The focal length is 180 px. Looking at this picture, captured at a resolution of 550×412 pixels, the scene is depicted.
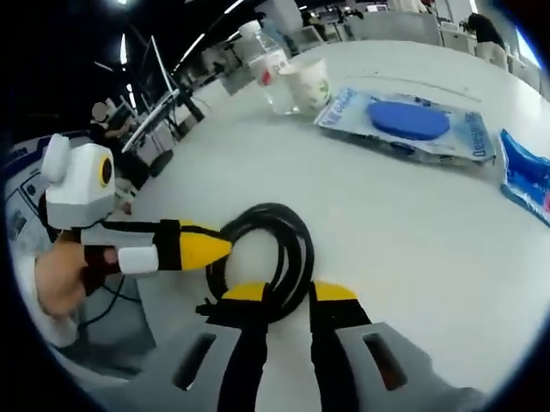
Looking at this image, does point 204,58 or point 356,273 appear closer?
point 356,273

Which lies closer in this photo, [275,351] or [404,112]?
[275,351]

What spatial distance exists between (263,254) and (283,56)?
0.911 feet

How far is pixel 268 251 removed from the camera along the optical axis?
154 mm

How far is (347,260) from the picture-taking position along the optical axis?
0.123m

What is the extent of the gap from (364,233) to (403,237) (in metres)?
0.031

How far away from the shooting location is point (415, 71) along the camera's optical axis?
241 mm

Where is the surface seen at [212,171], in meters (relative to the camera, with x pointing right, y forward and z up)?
(-0.120, 0.280, 0.048)

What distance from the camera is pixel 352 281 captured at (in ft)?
0.369

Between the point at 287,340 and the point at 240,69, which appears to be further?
the point at 240,69

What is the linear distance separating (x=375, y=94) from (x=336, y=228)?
0.215 metres

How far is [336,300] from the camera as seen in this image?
8.0 cm

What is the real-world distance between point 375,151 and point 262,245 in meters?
0.147

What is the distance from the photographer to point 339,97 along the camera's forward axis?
0.715 ft

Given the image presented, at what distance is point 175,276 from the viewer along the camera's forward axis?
18.1 centimetres

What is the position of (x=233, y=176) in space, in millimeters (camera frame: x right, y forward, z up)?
(-72, 244, 34)

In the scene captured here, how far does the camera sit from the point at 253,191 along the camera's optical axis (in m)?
0.208
